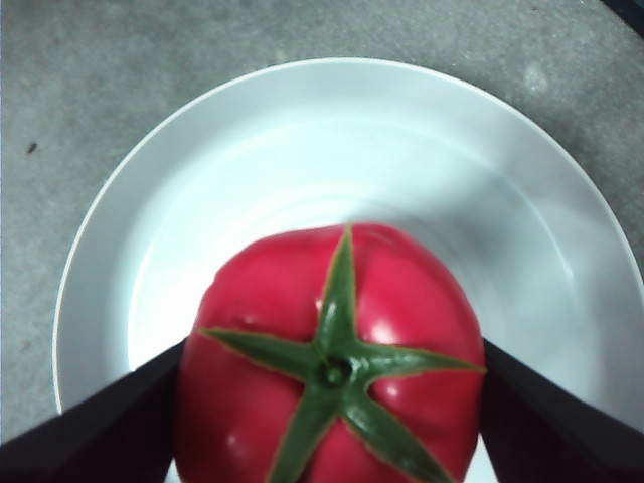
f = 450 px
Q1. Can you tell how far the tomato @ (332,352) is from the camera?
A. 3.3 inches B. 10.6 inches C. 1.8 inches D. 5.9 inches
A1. A.

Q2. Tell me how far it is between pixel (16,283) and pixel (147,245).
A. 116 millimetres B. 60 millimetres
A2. B.

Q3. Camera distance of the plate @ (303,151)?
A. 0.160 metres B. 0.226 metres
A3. A.

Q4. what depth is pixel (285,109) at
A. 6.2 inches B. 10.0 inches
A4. A.

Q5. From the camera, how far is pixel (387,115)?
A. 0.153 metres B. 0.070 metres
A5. A.

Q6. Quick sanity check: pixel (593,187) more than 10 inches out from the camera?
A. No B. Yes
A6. A.

